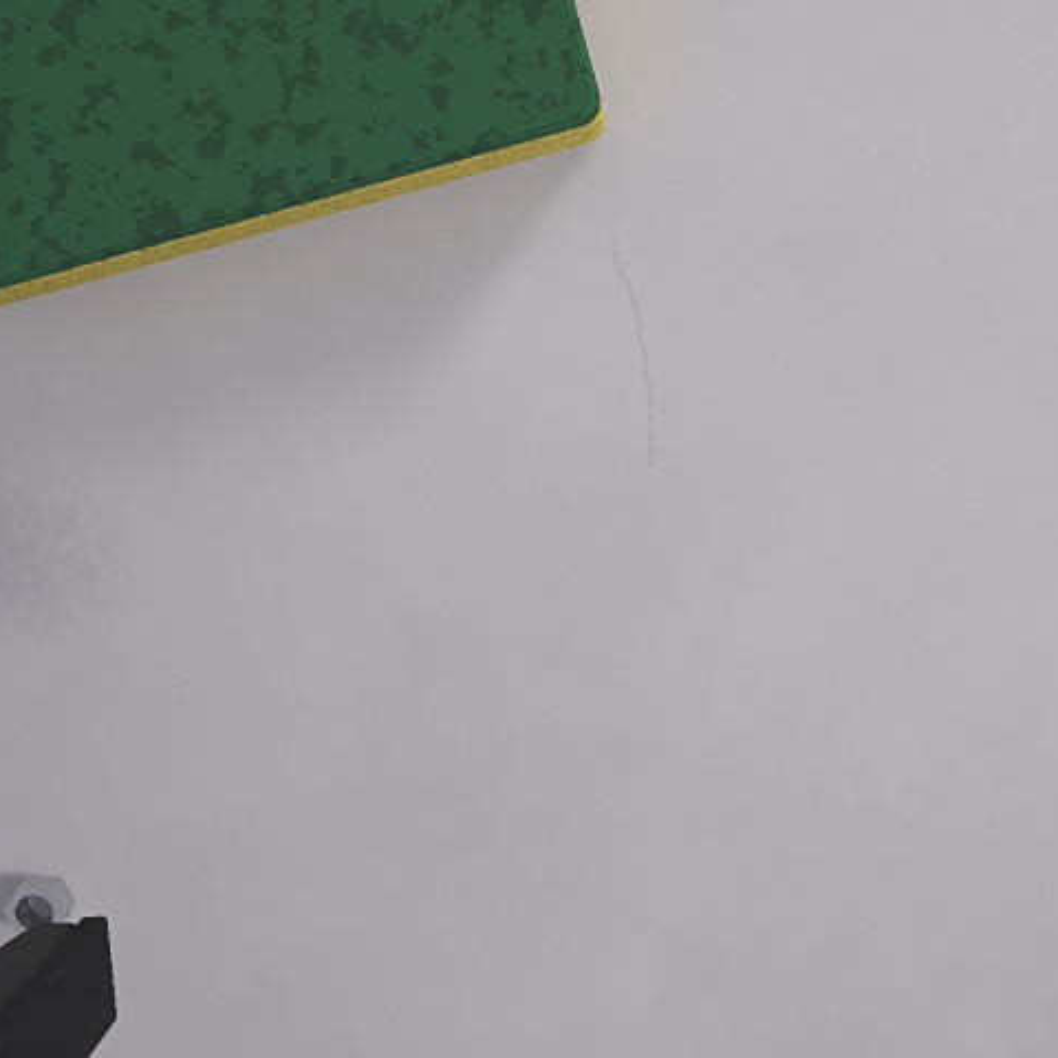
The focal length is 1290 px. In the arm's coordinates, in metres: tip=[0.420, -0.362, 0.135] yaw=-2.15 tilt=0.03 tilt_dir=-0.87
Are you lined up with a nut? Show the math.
Nut: at (49, 893)
Spot straight below the gripper: (659, 617)
Offset right in the image ~ -0.111 m
Offset up in the image ~ -0.048 m
Image right, in the arm's axes = (cos(yaw), sin(yaw)) = (cos(-2.15), sin(-2.15)) = (-0.547, -0.837)
Image up, in the arm's axes = (-sin(yaw), cos(yaw)) = (0.837, -0.547)
Move = offset right * image right + offset up * image up = -0.111 * (-0.547, -0.837) + (-0.048) * (0.837, -0.547) = (0.021, 0.119) m
Goal = tip + move = (0.420, -0.362) + (0.021, 0.119) = (0.441, -0.243) m
Length of the move = sqrt(0.021**2 + 0.119**2) = 0.121 m
Lined up (within 0.02 m)? 0.121 >= 0.02, so no
